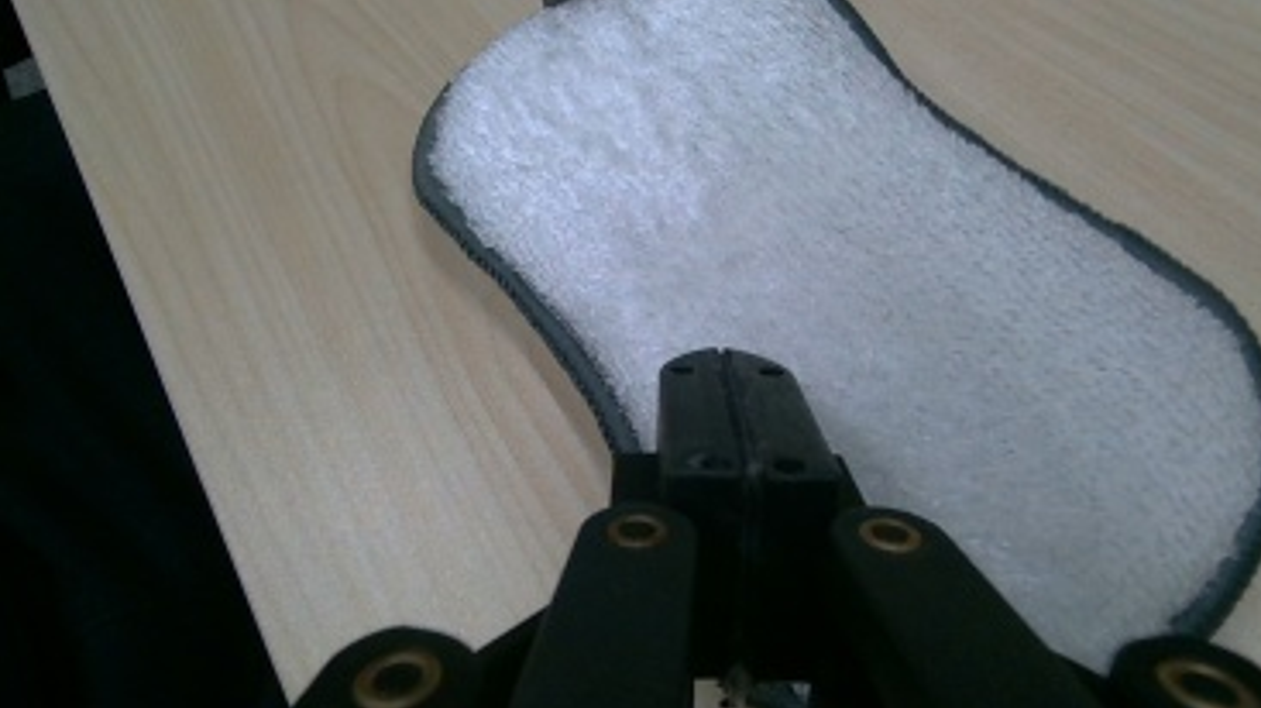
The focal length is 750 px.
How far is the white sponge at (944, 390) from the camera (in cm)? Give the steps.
Actual span: about 16.2 cm
Opposite edges: (498, 41), (1226, 611)
Span in pixels = sqrt((1226 - 498)^2 + (611 - 41)^2) = 925 px
Depth = focal length * actual span / span in pixels = 750 * 16.2 / 925 = 13.1 cm
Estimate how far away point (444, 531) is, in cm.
13.4
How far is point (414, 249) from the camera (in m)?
0.16
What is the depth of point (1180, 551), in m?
0.10
